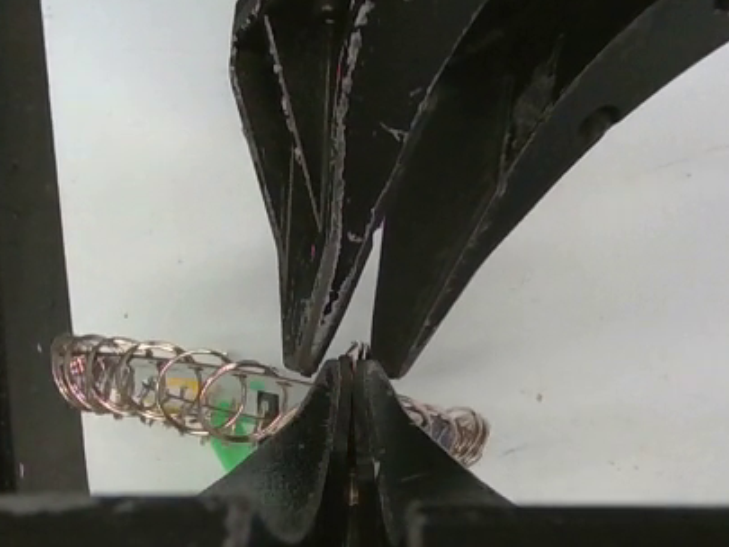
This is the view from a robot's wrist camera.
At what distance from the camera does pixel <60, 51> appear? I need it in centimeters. 40
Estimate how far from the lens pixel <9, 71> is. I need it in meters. 0.39
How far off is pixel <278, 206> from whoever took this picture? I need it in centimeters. 17
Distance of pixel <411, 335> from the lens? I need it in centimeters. 16
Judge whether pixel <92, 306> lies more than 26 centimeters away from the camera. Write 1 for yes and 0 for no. 1
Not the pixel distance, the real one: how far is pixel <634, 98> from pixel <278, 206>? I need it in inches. 3
